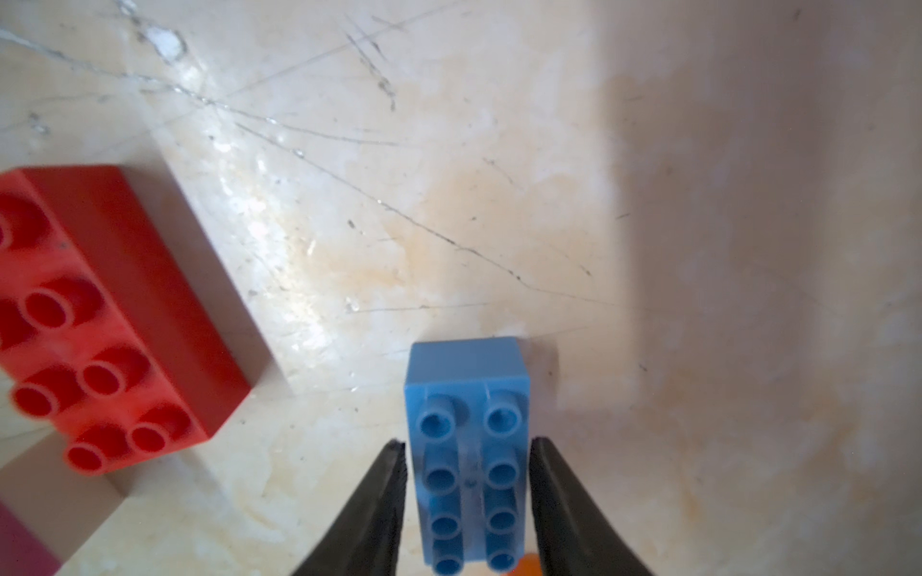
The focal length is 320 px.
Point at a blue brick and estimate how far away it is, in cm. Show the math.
Position in the image: (466, 389)
Endpoints: (411, 458), (526, 453)
Apparent size = sqrt((526 - 411)^2 + (458 - 453)^2) = 115 px
Actual size ≈ 3.1 cm
Depth = focal length * actual size / apparent size = 320 * 3.1 / 115 = 8.6 cm
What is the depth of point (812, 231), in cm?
9.4
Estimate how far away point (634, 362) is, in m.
0.105
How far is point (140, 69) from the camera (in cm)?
7.2
